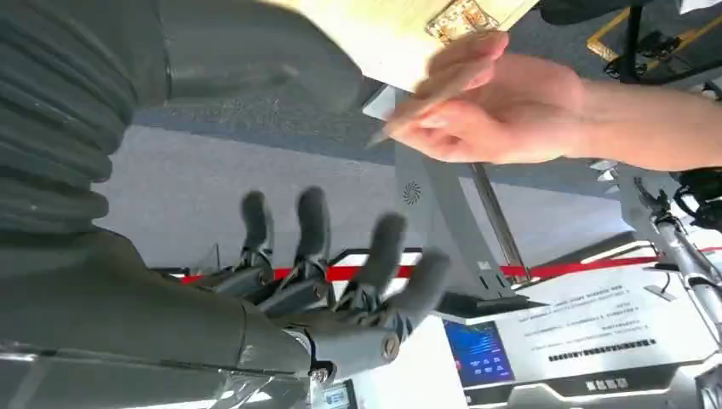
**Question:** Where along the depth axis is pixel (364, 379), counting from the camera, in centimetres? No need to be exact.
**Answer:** Roughly 334 cm.

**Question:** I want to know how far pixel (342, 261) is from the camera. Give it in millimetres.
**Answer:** The camera is 3855 mm from pixel (342, 261).

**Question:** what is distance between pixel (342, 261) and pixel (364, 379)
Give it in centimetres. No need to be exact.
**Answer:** ~115 cm

